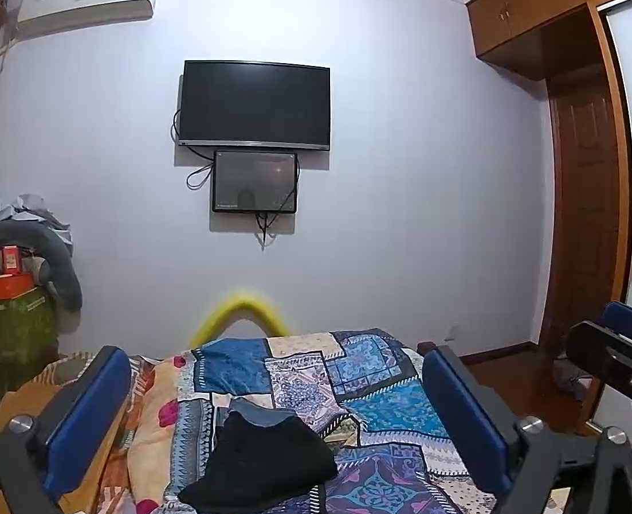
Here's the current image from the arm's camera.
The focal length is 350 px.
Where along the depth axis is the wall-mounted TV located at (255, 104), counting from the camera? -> 1545 mm or so.
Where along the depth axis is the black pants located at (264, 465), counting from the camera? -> 531 mm or so.
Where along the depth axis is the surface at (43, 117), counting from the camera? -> 1313 mm or so.
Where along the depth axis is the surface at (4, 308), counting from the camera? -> 1001 mm or so.
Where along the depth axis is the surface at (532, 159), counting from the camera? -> 2120 mm or so.
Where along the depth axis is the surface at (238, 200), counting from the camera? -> 1576 mm or so.
